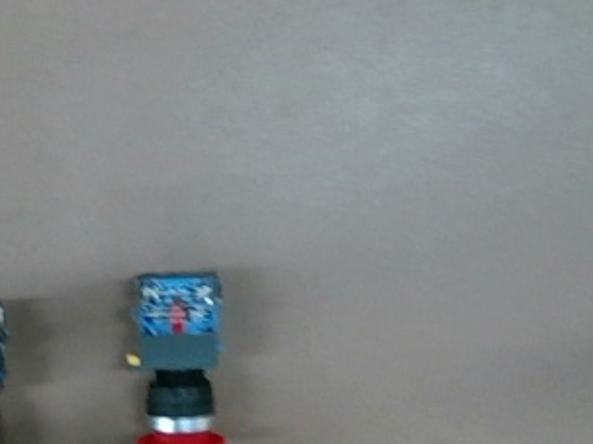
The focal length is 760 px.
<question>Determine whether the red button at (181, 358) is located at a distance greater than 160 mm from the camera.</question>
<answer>yes</answer>
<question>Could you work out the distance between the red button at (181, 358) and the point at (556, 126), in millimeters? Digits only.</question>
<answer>190</answer>
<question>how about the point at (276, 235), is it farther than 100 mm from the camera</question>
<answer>yes</answer>
